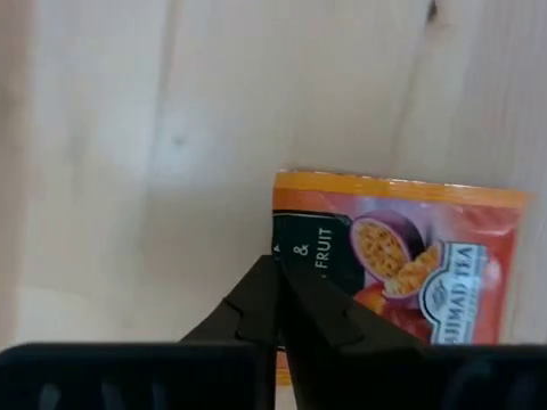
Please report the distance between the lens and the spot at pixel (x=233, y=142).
Approx. 4.5 inches.

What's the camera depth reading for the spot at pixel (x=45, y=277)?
Approx. 4.8 inches.

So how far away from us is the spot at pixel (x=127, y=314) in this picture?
Approx. 4.9 inches.

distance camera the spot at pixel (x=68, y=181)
Approx. 4.6 inches.

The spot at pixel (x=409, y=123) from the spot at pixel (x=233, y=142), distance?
Approx. 2.1 inches.

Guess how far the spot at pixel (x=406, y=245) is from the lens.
Approx. 4.4 inches.

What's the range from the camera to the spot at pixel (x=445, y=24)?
Approx. 4.3 inches.

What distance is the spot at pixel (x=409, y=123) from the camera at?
Approx. 4.4 inches.

